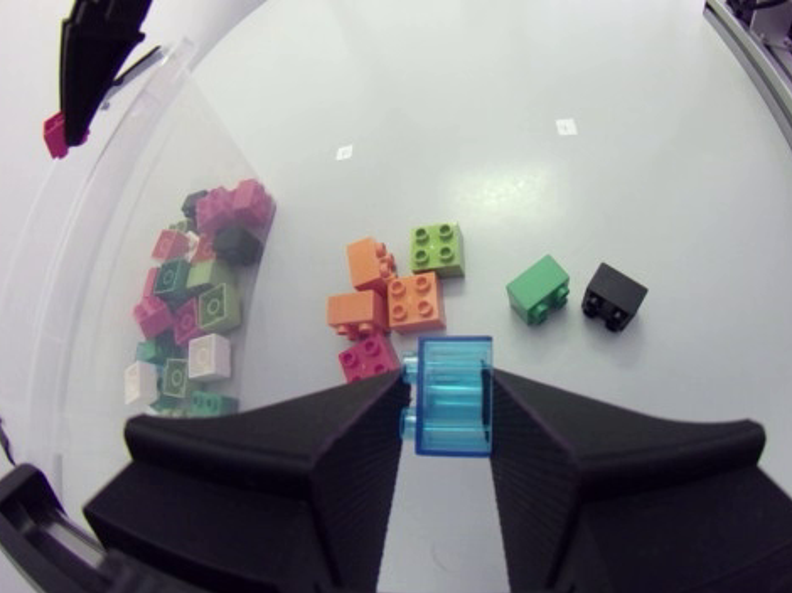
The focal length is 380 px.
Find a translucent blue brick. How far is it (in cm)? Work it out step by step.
Position in the image: (447, 386)
Opposite edges: (446, 337), (446, 454)
Apparent size = 454 - 337 = 117 px
Real size ≈ 3.2 cm
Depth = focal length · real size / apparent size = 380 · 3.2 / 117 = 10.4 cm
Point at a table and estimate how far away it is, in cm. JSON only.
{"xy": [679, 169], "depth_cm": 24.6}
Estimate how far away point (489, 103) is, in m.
0.313
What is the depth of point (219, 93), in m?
0.468
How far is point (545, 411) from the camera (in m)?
0.063
